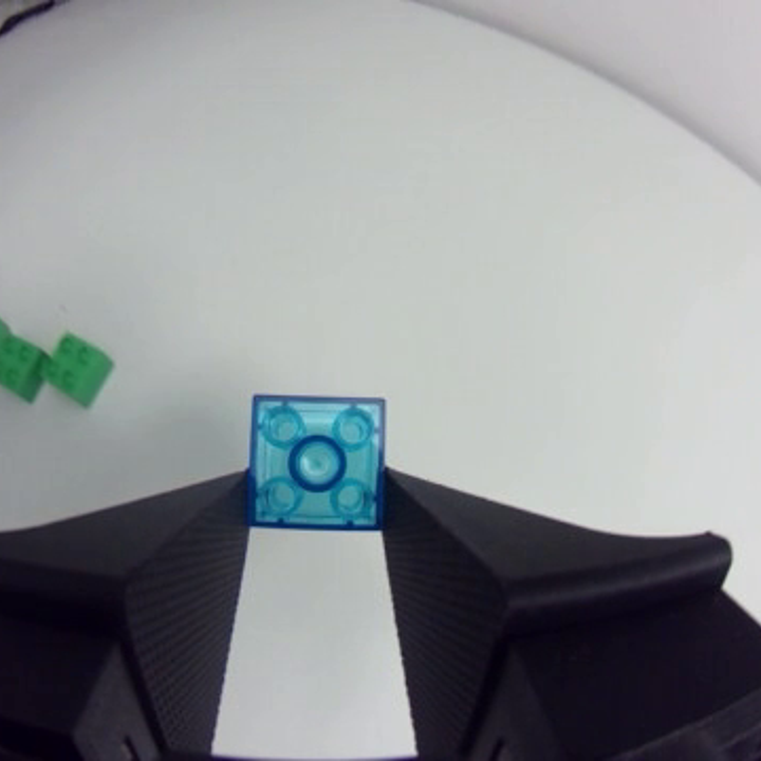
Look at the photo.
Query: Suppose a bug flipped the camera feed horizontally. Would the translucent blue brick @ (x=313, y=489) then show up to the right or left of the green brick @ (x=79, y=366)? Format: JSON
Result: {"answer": "left"}
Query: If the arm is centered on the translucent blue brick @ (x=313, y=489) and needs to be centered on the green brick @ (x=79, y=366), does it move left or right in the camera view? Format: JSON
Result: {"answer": "left"}
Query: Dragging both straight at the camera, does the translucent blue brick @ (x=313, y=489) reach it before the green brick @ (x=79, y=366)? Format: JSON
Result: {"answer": "yes"}
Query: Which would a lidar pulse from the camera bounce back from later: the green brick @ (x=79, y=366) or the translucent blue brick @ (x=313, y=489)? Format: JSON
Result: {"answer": "the green brick"}
